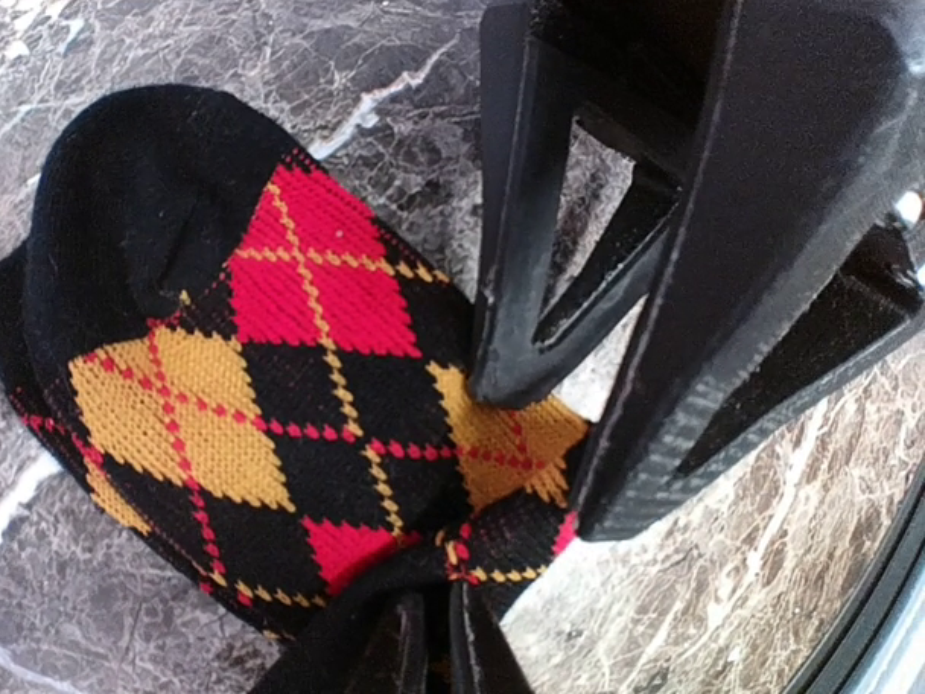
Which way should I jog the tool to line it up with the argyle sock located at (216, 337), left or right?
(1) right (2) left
2
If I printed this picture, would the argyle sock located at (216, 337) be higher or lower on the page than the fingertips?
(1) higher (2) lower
1
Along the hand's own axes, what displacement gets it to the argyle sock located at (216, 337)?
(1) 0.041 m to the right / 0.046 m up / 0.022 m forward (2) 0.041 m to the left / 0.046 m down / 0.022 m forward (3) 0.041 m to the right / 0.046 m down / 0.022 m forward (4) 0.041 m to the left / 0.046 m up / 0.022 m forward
4
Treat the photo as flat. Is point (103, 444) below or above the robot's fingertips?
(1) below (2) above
2
